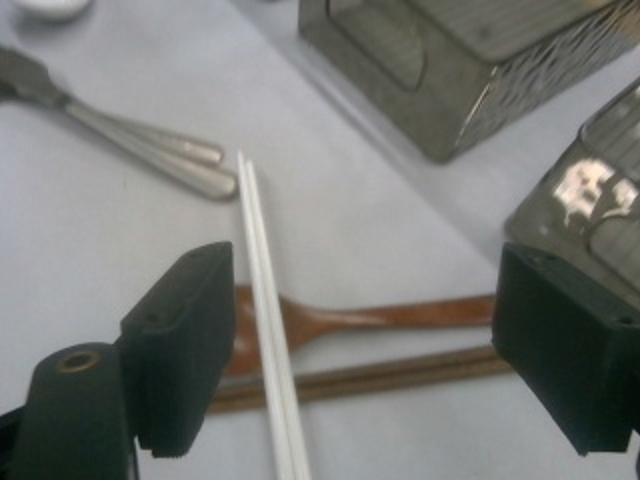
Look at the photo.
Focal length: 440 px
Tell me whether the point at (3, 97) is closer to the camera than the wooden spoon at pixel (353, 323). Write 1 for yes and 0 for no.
0
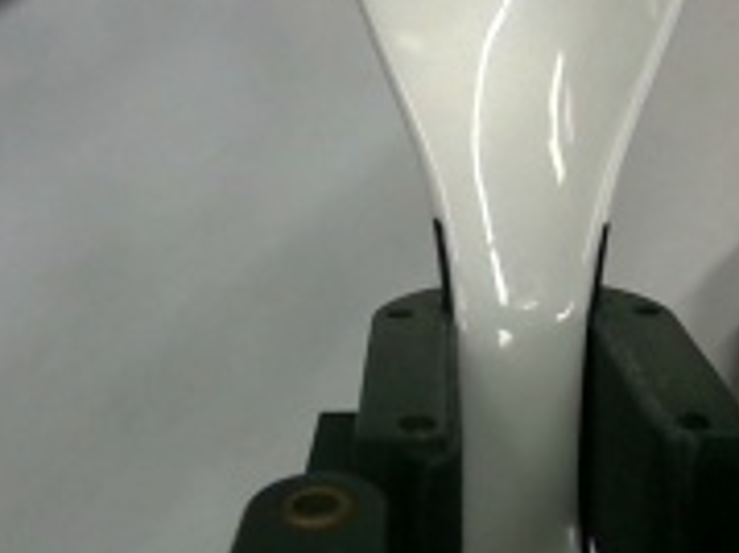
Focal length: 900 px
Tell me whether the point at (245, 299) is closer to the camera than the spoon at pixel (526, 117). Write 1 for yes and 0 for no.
0
